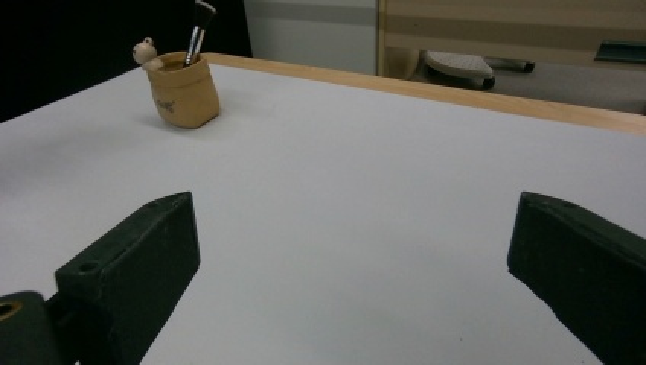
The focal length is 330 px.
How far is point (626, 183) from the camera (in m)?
0.289
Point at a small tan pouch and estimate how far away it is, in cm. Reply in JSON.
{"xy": [185, 93], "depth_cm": 39.8}
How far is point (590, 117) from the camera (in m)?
0.410
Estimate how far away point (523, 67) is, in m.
1.910
